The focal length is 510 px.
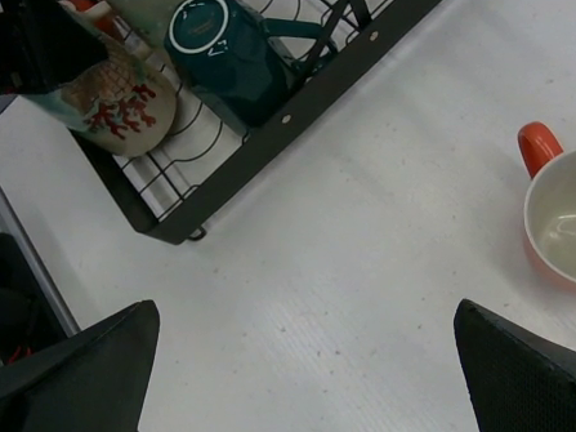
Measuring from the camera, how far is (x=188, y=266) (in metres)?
0.473

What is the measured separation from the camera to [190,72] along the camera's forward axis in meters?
0.363

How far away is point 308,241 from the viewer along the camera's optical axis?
17.10 inches

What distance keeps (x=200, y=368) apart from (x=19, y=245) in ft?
0.844

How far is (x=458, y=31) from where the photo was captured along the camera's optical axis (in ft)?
1.415

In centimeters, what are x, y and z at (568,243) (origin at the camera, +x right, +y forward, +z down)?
(20.3, 35.7, 2.0)

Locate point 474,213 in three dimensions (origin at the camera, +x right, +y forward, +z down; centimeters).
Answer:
(14.5, 38.8, -0.2)

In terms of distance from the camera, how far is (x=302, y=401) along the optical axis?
1.318 ft

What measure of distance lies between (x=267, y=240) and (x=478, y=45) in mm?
243

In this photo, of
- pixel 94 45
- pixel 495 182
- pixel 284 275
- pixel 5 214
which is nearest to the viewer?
pixel 94 45

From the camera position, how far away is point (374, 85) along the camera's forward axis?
17.64 inches

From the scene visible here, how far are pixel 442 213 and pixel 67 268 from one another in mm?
377

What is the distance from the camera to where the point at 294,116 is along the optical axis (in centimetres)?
41.1

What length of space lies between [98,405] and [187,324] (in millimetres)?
362

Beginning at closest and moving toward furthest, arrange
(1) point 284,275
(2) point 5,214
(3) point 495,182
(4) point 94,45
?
(4) point 94,45, (3) point 495,182, (1) point 284,275, (2) point 5,214

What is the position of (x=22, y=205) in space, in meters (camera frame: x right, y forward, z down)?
(-0.296, 0.574, -0.011)

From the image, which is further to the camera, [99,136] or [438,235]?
[99,136]

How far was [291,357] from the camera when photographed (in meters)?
0.414

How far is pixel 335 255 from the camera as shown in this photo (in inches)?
16.61

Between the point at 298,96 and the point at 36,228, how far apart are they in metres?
0.341

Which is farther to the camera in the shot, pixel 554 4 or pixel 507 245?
pixel 554 4

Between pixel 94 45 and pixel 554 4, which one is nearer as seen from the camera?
pixel 94 45

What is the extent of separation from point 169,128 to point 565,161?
364mm
